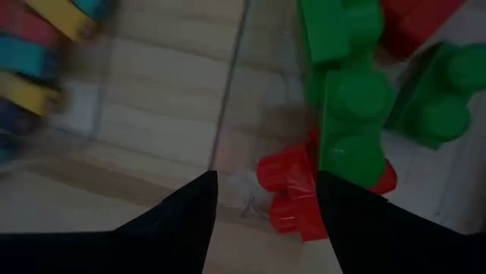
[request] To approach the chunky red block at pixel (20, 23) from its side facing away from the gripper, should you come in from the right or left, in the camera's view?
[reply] left
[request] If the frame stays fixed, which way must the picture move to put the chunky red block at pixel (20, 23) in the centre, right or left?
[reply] right
